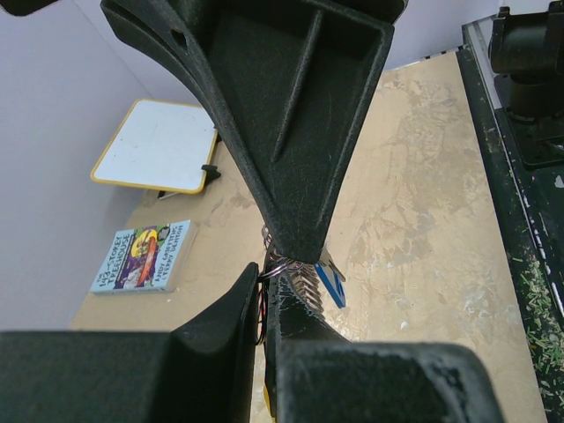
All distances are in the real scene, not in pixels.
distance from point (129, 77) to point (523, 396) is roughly 95.1 cm
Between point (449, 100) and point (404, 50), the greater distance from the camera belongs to point (404, 50).
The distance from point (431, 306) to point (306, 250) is 30.7 cm.
